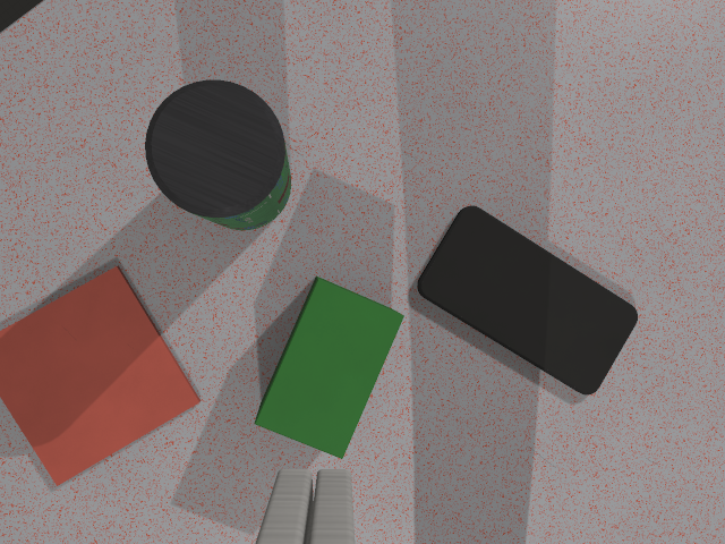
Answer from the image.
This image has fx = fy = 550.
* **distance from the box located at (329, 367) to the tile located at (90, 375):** 16.6 cm
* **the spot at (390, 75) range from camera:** 39.2 cm
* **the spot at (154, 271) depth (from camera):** 37.8 cm
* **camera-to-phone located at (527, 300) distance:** 39.7 cm
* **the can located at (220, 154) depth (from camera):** 26.2 cm
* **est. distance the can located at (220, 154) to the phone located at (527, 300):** 24.2 cm
